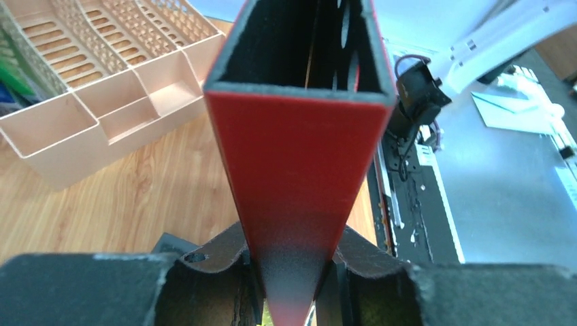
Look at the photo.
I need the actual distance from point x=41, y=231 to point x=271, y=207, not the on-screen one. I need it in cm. That's roughly 43.7 cm.
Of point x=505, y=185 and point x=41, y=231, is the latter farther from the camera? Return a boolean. False
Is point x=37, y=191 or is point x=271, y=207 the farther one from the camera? Point x=37, y=191 is the more distant one.
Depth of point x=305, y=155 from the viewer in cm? Somewhere near 4.7 cm.
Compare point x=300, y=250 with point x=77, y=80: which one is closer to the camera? Should be point x=300, y=250.
